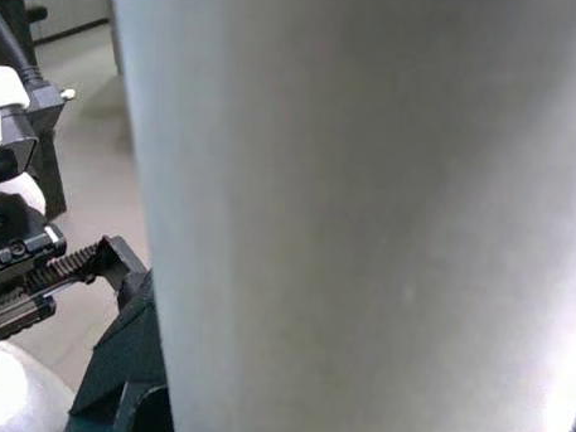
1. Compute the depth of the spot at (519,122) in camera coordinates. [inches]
Approximately 1.6 inches.
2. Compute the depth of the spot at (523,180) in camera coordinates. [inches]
Approximately 1.7 inches.
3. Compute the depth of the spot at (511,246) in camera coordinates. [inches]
Approximately 1.8 inches.
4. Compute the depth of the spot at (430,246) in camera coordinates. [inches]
Approximately 1.8 inches.
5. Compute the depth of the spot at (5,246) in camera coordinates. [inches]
Approximately 8.0 inches.
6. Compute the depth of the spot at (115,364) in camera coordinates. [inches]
Approximately 2.8 inches.
